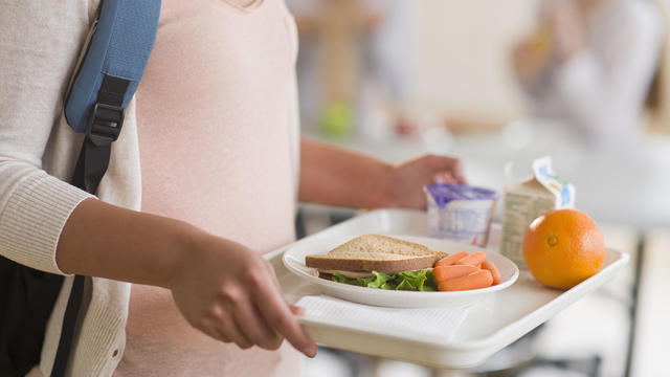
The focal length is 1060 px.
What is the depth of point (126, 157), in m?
1.016
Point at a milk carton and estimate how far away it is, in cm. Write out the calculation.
Pixel: (532, 205)
Endpoints: (500, 252), (551, 159)
Size in the image = sqrt((551 - 500)^2 + (252 - 159)^2) = 106 px
Real size: about 11.9 cm
Depth = focal length * real size / size in the image = 1060 * 11.9 / 106 = 119.0 cm
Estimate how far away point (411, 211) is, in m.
1.351
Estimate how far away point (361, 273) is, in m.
1.031
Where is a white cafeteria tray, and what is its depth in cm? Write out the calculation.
Pixel: (473, 329)
Endpoints: (285, 291), (605, 282)
Size in the image = sqrt((605 - 285)^2 + (291 - 282)^2) = 320 px
Real size: about 29.3 cm
Depth = focal length * real size / size in the image = 1060 * 29.3 / 320 = 97.1 cm
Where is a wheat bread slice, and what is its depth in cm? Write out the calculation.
Pixel: (375, 256)
Endpoints: (305, 258), (445, 253)
Size in the image = sqrt((445 - 305)^2 + (258 - 253)^2) = 140 px
Real size: about 13.9 cm
Depth = focal length * real size / size in the image = 1060 * 13.9 / 140 = 105.2 cm
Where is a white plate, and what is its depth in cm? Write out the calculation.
Pixel: (392, 295)
Endpoints: (285, 264), (513, 281)
Size in the image = sqrt((513 - 285)^2 + (281 - 264)^2) = 229 px
Real size: about 21.6 cm
Depth = focal length * real size / size in the image = 1060 * 21.6 / 229 = 100.0 cm
